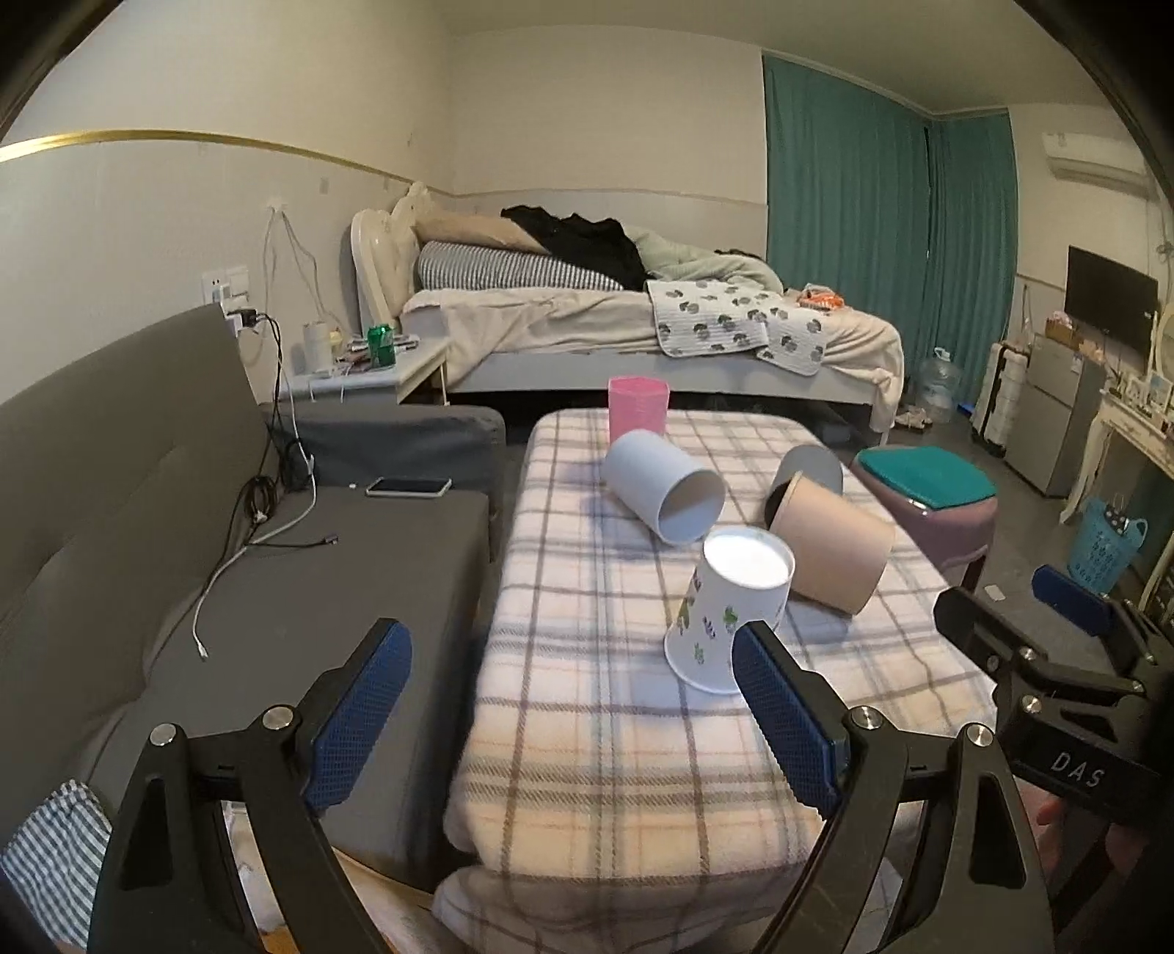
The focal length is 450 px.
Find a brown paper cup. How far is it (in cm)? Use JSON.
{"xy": [841, 548], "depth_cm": 26.1}
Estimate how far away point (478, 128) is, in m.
2.116
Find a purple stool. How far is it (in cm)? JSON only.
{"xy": [955, 534], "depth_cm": 48.6}
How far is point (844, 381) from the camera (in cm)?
146.4
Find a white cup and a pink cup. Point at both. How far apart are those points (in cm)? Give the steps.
White cup: at (743, 574), depth ≈ 21.4 cm
Pink cup: at (637, 402), depth ≈ 42.6 cm
Difference in the image plane ≈ 13.4 cm
Depth difference = 42.6 - 21.4 = 21.2 cm
Straight-line distance = √(difference in the image plane² + depth difference²) = √(13.4² + 21.2²) = 25.1 cm
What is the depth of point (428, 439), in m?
0.835
